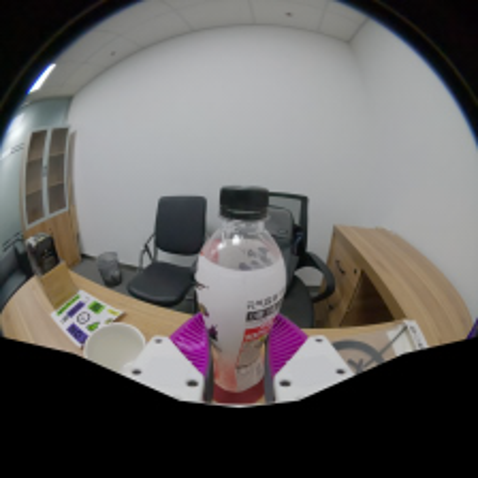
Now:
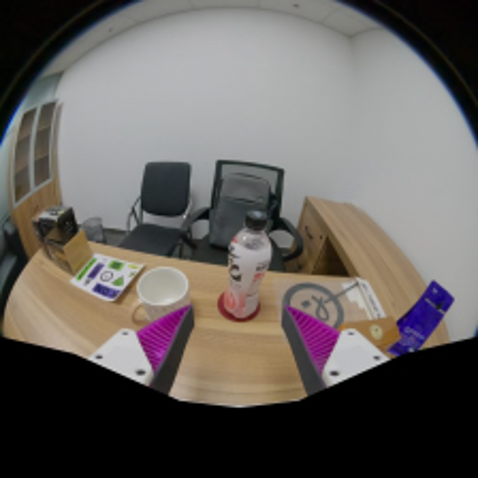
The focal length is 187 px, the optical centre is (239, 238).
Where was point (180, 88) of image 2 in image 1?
[190, 117]
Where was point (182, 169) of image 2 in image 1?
[197, 203]
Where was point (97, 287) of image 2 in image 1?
[71, 327]
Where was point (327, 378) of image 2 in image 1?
on the gripper
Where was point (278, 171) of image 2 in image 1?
[301, 200]
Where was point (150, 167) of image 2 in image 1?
[163, 201]
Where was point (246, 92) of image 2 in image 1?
[259, 116]
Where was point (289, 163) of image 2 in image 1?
[312, 190]
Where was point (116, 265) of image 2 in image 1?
[96, 307]
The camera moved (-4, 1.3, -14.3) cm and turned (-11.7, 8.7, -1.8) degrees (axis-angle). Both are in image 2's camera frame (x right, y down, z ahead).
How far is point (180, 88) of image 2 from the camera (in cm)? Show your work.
In image 1: (190, 117)
Lens distortion: too large to triangulate
Estimated depth ≈ 104.8 cm
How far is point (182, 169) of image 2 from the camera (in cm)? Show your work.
In image 1: (197, 203)
Lens distortion: too large to triangulate
Estimated depth ≈ 118.0 cm
